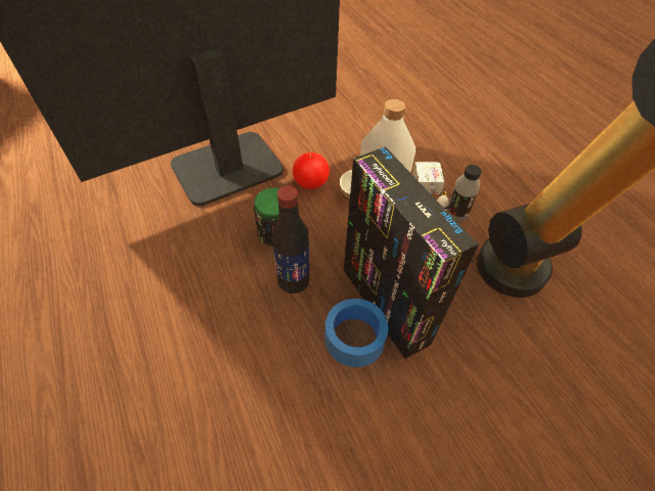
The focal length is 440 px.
What is the depth value of the box @ (430, 176) in millimetres? Return JSON.
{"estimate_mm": 957}
What is the depth value of the point at (260, 125) in millimetres? Return JSON.
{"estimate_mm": 1112}
What is the depth value of the bottle @ (465, 193) in millimetres? Return JSON.
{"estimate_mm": 868}
What is the depth value of the point at (387, 299) in millimetres? Return JSON.
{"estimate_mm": 711}
